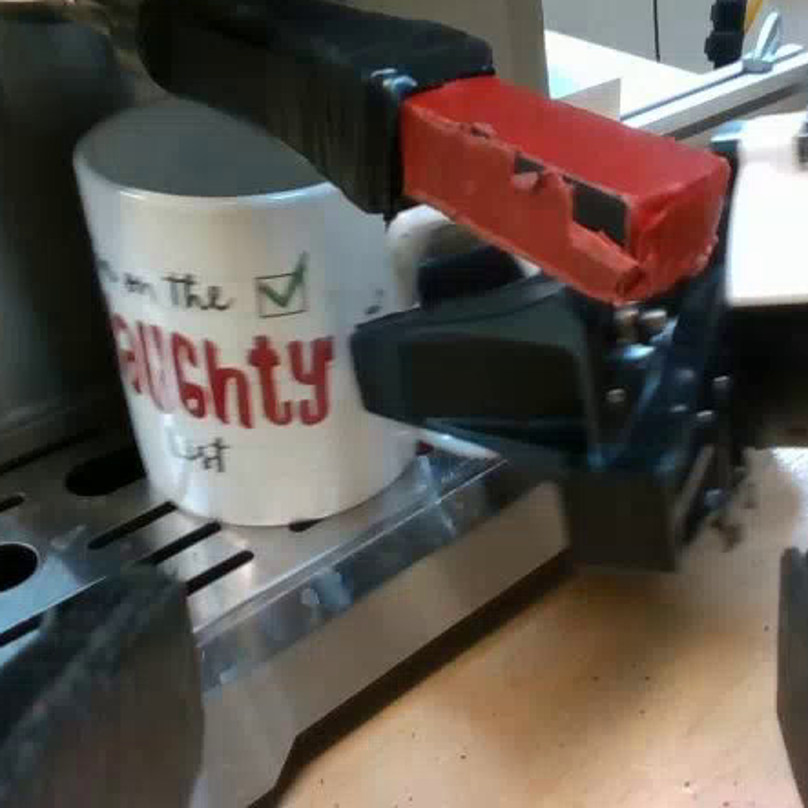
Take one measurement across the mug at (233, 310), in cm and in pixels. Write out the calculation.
Actual span ~ 7.6 cm
Edges: (113, 337), (414, 271)
Span in pixels = sqrt((414 - 113)**2 + (337 - 271)**2) = 308 px
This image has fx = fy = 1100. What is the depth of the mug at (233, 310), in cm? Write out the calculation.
Distance from the camera = focal length * actual span / span in pixels = 1100 * 7.6 / 308 = 27.1 cm
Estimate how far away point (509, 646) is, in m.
0.331
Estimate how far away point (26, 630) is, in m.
0.269
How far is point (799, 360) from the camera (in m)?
0.212
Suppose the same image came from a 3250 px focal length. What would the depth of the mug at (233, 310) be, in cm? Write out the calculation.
Distance from the camera = focal length * actual span / span in pixels = 3250 * 7.6 / 308 = 80.2 cm
